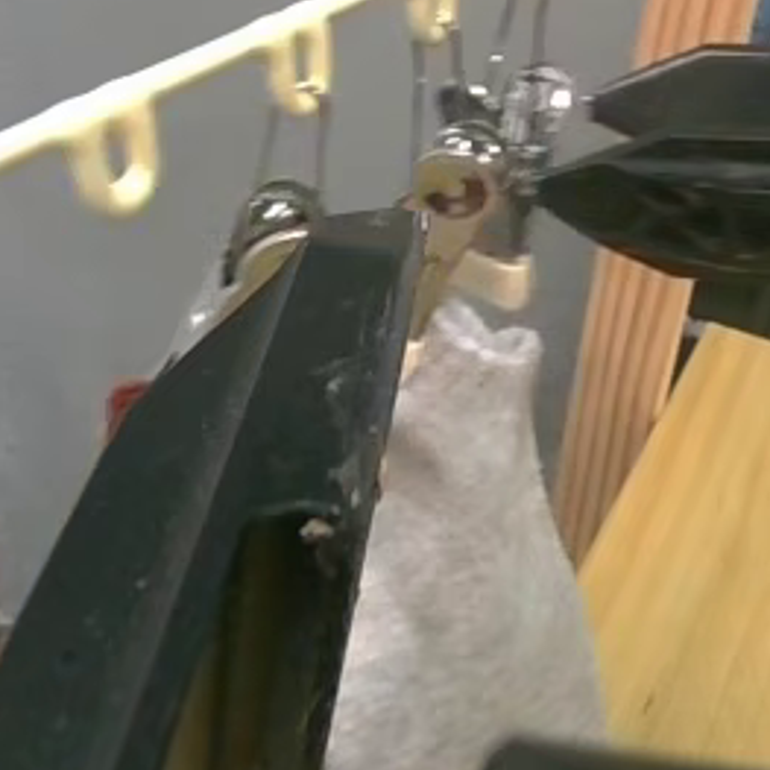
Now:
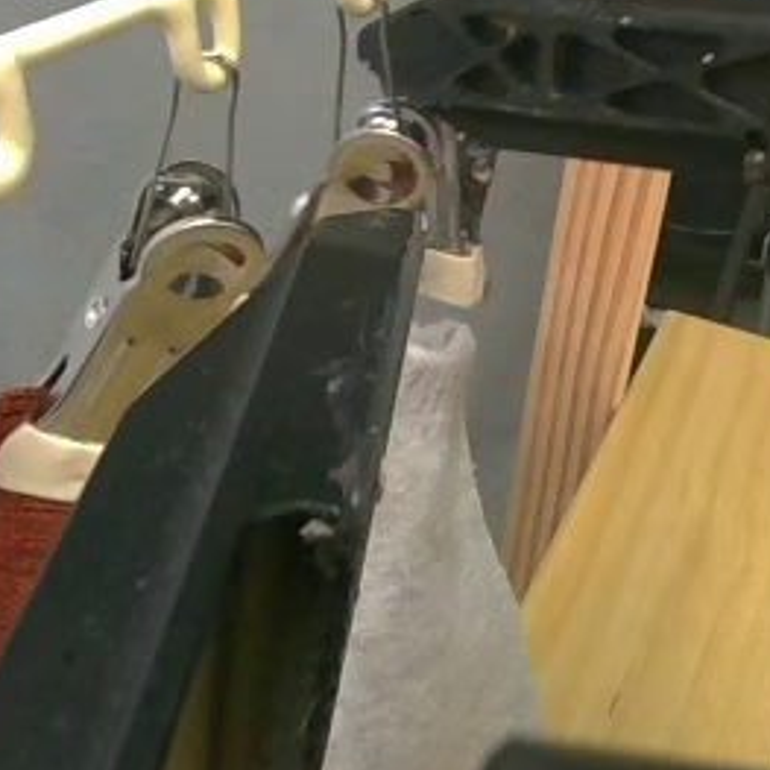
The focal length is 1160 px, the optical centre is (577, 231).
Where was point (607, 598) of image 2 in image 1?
[644, 602]
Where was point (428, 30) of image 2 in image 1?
moved
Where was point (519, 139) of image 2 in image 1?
moved
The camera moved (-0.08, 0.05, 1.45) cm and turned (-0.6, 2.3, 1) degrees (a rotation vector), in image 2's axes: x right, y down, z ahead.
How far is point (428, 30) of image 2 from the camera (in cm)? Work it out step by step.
Same point in image 1: it moved, so can't triangulate
Depth ≈ 15.5 cm
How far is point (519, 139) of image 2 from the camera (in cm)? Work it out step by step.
Same point in image 1: it moved, so can't triangulate
Depth ≈ 16.0 cm
